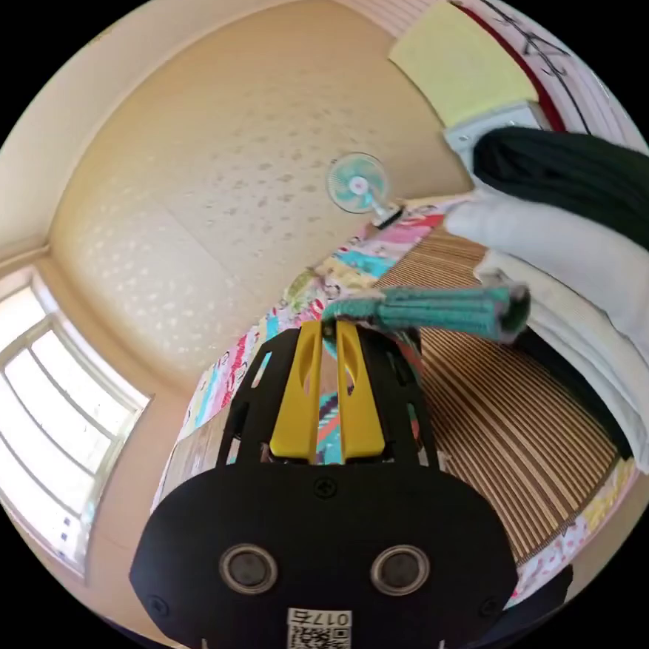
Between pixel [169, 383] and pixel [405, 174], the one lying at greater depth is pixel [169, 383].
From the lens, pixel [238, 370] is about 4 ft away.
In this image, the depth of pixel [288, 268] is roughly 5 ft.
